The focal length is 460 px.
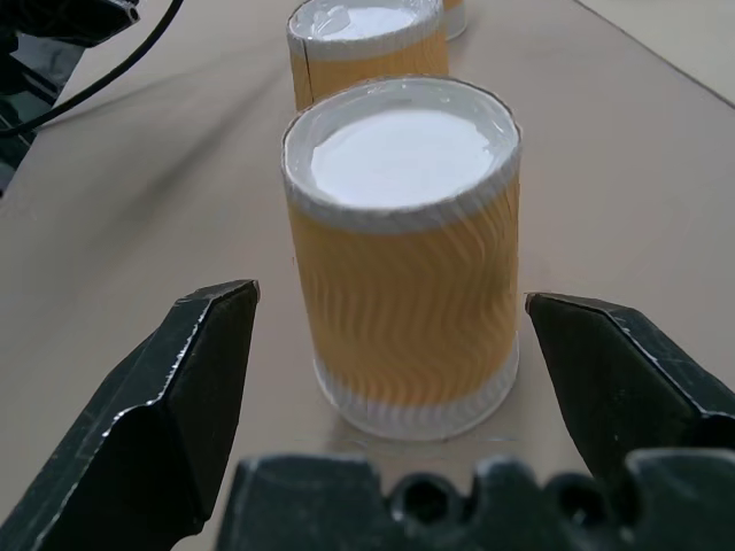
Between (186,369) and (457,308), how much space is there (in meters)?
0.06

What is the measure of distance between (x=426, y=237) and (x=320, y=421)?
81mm

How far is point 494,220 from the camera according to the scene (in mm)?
92

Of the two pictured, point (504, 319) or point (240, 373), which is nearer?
point (240, 373)

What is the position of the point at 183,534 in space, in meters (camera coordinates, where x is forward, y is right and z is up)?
(0.066, -0.026, -0.038)

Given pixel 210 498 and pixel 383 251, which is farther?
pixel 383 251

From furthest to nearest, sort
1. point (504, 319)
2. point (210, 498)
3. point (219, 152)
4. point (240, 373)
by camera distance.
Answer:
point (219, 152), point (504, 319), point (240, 373), point (210, 498)

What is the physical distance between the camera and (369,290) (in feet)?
0.33

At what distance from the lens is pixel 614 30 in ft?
0.99

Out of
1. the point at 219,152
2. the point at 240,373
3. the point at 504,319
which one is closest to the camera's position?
the point at 240,373

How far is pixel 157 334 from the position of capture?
0.07m

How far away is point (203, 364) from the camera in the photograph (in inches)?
2.67

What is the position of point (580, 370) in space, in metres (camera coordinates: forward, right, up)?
(0.083, 0.040, -0.018)

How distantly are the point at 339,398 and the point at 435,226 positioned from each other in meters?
0.07

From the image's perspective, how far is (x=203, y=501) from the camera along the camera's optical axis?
65 millimetres

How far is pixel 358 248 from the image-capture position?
0.310 feet

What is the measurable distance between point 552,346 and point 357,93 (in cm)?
7.8

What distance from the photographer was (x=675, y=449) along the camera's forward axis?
0.06 meters

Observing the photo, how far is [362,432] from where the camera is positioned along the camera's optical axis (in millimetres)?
141

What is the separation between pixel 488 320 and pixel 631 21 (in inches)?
12.08

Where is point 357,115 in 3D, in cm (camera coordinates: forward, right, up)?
(11.5, -0.1, 4.0)

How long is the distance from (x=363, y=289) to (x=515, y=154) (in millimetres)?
43

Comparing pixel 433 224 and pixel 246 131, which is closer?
pixel 433 224
